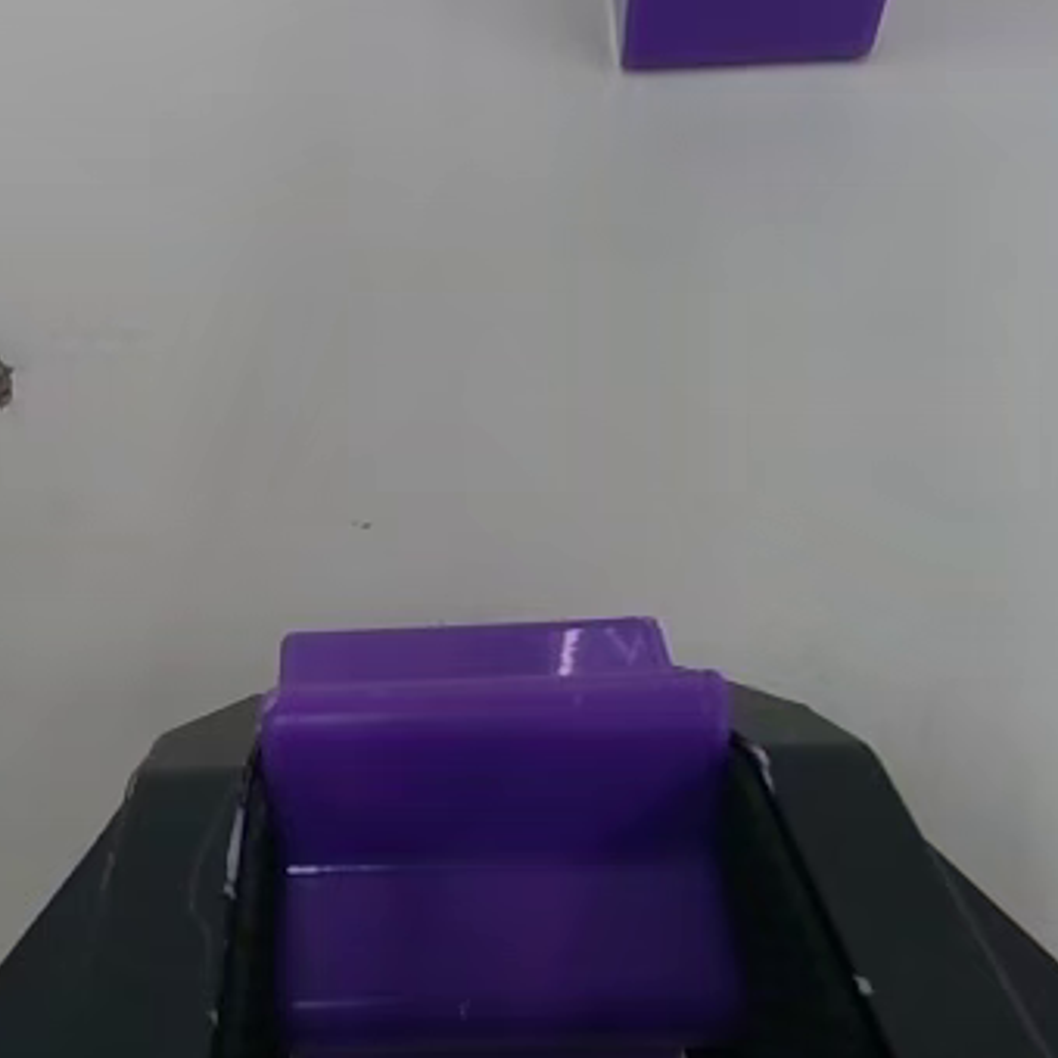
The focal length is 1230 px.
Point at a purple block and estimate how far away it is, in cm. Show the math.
Location: (490, 788)
Opposite edges: (284, 854), (710, 840)
Apparent span = √((710 - 284)² + (854 - 840)²) = 426 px
True span ≈ 2.8 cm
Distance = focal length · true span / apparent span = 1230 · 2.8 / 426 = 8.1 cm
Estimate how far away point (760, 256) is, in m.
0.126
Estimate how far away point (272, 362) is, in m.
0.128
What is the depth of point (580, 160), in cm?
13.6
